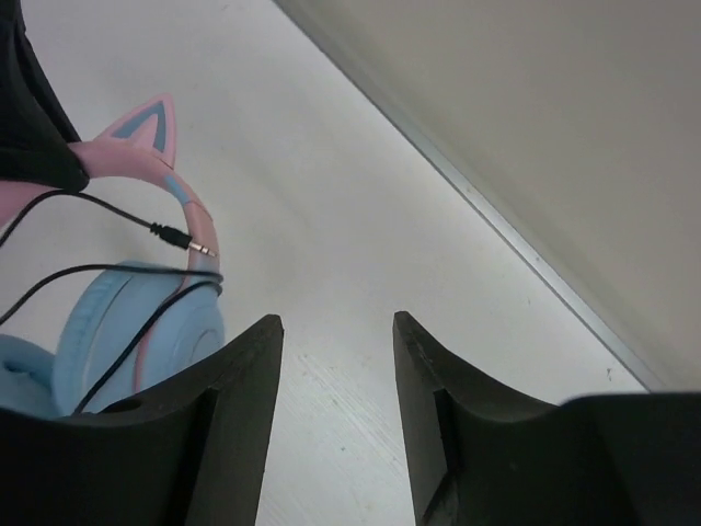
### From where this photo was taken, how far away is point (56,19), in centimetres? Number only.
52.3

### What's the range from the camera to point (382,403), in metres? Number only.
0.464

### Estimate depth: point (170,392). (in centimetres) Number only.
8.2

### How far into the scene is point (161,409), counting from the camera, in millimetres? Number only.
71

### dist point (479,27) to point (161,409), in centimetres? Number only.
48.2

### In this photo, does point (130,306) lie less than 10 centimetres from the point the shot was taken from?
no

